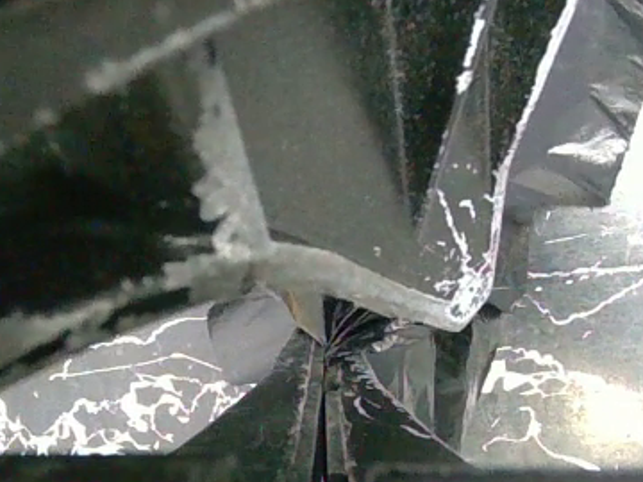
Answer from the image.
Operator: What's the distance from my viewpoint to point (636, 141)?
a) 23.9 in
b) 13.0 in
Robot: b
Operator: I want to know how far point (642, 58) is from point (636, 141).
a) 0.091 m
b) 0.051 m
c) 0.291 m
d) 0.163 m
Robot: d
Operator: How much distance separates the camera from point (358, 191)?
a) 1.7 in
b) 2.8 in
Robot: b
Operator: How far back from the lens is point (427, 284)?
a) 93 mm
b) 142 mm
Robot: a
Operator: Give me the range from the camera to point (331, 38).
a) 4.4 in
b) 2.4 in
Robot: b
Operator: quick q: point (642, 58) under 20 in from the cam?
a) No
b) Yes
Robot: b
